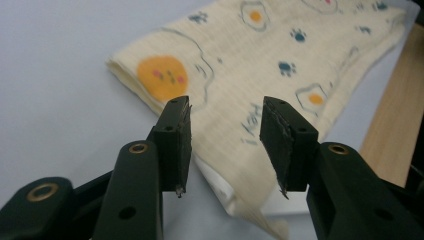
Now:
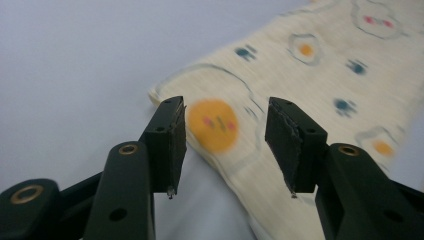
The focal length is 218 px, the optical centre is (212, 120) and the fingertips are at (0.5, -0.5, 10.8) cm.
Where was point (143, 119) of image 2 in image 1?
[104, 85]
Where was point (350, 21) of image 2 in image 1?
out of view
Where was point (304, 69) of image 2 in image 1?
[253, 34]
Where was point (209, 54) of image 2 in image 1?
[162, 20]
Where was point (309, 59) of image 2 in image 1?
[258, 25]
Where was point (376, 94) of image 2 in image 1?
[314, 57]
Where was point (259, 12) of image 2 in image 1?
out of view
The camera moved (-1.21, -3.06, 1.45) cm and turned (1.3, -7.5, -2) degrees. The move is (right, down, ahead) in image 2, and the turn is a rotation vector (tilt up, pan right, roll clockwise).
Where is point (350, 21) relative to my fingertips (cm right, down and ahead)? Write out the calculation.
Match in image 1: out of view, so can't triangulate
Depth by eye ≈ 23.1 cm
Right of the camera ≈ 14.9 cm
Down from the camera ≈ -10.6 cm
From the fingertips = (right, down, depth) − fingertips = (14.9, -10.6, 23.1) − (0.5, -0.5, 10.8) = (14.4, -10.1, 12.3) cm
Would the fingertips close on that exact spot? no
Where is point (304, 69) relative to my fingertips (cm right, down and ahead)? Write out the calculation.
Match in image 1: (253, 34)
Lens distortion: small
Without the rotation = (253, 34) rotated by (-1.3, 7.5, 2) degrees = (286, 39)
Disparity in y = 39 − 69 = -30 px
Pixels from centre = 39 − 120 = -81 px
Depth = (focal length × move down − pixels from centre × move ahead) ÷ disparity = (218 × (-3.06) − (-81) × 1.45) ÷ (-30) = (-667.08 − (-117.45)) ÷ (-30) = -549.63 ÷ (-30) = 18.3 cm
Right of the camera = (x − centre x) × depth ÷ focal length = (304 − 212) × 18.3 ÷ 218 = 7.7 cm
Down from the camera = (y − centre y) × depth ÷ focal length = (69 − 120) × 18.3 ÷ 218 = -4.3 cm
From the fingertips = (right, down, depth) − fingertips = (7.7, -4.3, 18.3) − (0.5, -0.5, 10.8) = (7.2, -3.8, 7.5) cm
Would the fingertips close on that exact spot? no
